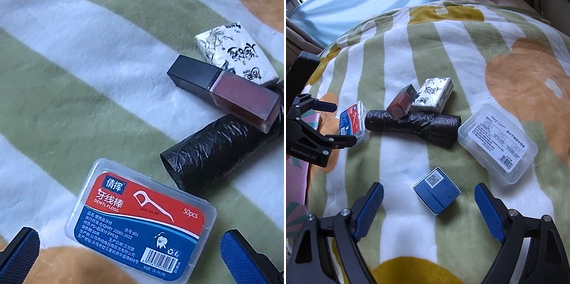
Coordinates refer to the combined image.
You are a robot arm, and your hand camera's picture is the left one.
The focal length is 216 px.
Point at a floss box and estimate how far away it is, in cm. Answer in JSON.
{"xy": [141, 221], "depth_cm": 11.1}
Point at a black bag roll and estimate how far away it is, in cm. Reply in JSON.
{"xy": [236, 144], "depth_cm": 12.3}
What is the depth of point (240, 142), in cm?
12.3
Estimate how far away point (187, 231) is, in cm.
11.0
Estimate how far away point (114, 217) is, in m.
0.113
